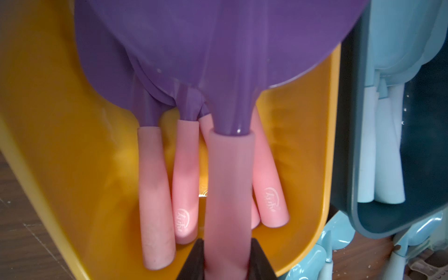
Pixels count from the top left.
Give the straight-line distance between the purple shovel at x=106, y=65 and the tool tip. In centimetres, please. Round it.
~13 centimetres
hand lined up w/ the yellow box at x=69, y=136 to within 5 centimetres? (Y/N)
N
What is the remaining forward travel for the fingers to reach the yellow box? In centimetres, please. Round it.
~2 centimetres
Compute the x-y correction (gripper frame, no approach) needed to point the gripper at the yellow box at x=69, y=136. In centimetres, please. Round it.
9 centimetres left / 5 centimetres up
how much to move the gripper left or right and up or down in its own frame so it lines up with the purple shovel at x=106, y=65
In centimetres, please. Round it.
8 centimetres left / 9 centimetres up
